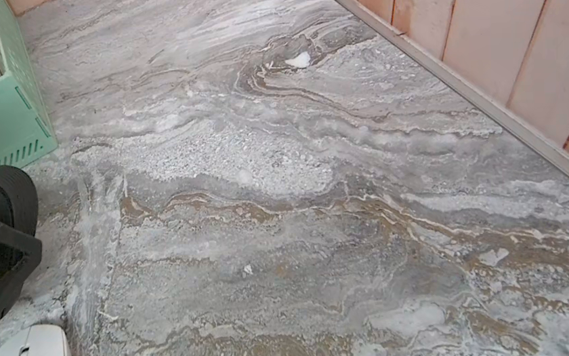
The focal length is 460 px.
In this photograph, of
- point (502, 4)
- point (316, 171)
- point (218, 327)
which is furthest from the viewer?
point (502, 4)

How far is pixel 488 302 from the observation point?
0.301m

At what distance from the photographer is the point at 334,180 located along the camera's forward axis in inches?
13.90

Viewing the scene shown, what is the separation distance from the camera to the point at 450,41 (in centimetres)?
45.3

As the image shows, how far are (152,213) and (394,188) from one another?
0.176m

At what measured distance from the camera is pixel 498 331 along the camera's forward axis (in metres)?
0.292

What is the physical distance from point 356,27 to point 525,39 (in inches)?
4.90

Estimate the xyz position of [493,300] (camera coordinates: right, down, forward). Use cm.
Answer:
(10.9, 6.1, 30.1)

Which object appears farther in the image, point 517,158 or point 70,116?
point 70,116

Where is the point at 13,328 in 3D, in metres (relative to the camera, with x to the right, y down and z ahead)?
(-0.196, 0.104, 0.302)

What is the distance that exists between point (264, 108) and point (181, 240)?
0.131 meters

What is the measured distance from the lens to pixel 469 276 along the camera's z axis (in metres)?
0.309

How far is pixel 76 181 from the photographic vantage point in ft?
1.216

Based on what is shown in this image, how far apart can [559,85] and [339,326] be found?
237mm

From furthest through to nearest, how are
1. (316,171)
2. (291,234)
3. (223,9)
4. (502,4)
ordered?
(223,9), (502,4), (316,171), (291,234)

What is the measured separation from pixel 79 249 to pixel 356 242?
204 millimetres

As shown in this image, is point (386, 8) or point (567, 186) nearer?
point (567, 186)

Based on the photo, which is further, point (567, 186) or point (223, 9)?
point (223, 9)

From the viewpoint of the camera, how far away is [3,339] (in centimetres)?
29.8

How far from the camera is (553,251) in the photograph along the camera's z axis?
0.315 m

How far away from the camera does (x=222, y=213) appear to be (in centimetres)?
34.4

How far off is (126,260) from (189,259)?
0.160 feet

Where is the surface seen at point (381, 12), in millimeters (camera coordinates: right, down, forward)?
(95, -165, 511)
